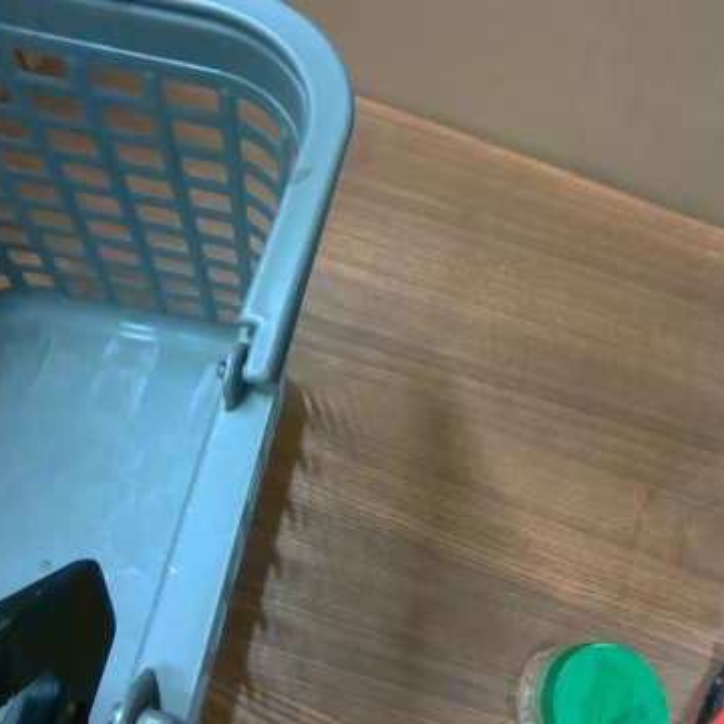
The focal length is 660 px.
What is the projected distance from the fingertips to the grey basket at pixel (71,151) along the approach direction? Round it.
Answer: The grey basket: 28 cm.
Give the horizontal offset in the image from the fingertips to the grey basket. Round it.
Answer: 19 cm left to line up with the grey basket.
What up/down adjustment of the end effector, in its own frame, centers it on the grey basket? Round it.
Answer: I'd say 2 cm up.
